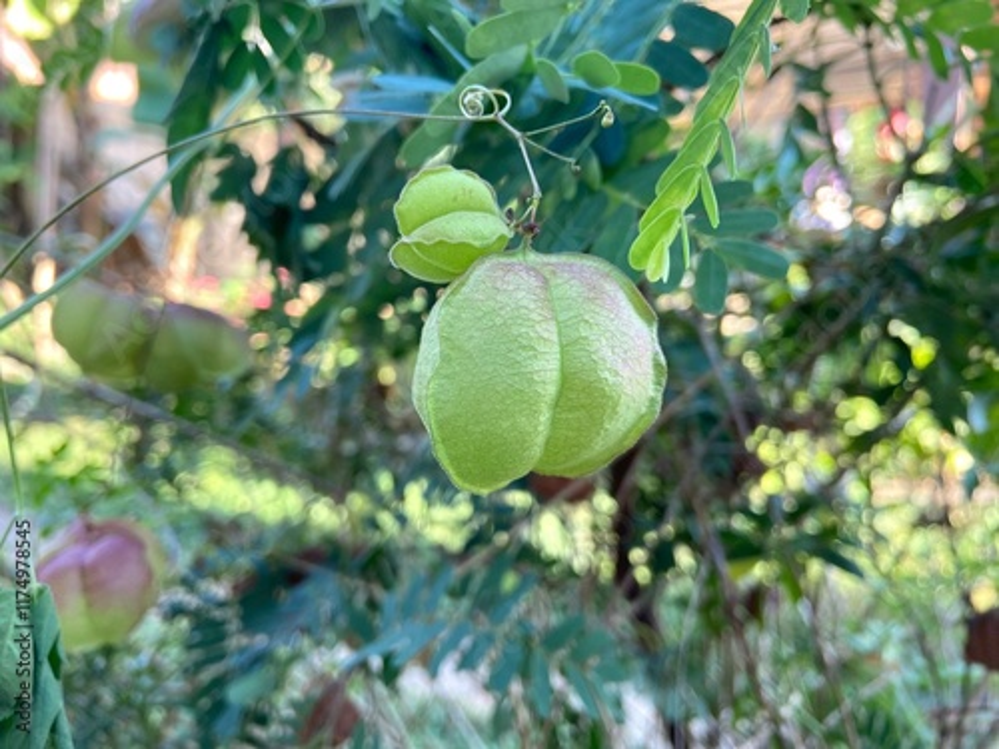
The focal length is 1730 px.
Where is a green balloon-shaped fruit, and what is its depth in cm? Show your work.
Position in the image: (536, 368)
Endpoints: (428, 428), (650, 308)
Size in pixels = sqrt((650 - 428)**2 + (428 - 308)**2) = 252 px
Physical size ~ 3.0 cm
Depth = focal length * physical size / size in pixels = 1730 * 3.0 / 252 = 20.6 cm
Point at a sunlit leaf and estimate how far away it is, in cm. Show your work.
Position in the image: (510, 30)
Endpoints: (466, 46), (562, 12)
Size in pixels = sqrt((562 - 466)**2 + (46 - 12)**2) = 102 px
Physical size ~ 1.5 cm
Depth = focal length * physical size / size in pixels = 1730 * 1.5 / 102 = 25.4 cm
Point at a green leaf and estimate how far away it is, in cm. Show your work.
Position in the image: (194, 108)
Endpoints: (174, 208), (214, 24)
Size in pixels = sqrt((214 - 174)**2 + (208 - 24)**2) = 188 px
Physical size ~ 3.4 cm
Depth = focal length * physical size / size in pixels = 1730 * 3.4 / 188 = 31.3 cm
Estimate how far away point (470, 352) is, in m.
0.21
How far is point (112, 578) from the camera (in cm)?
32.6
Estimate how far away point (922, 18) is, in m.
0.31
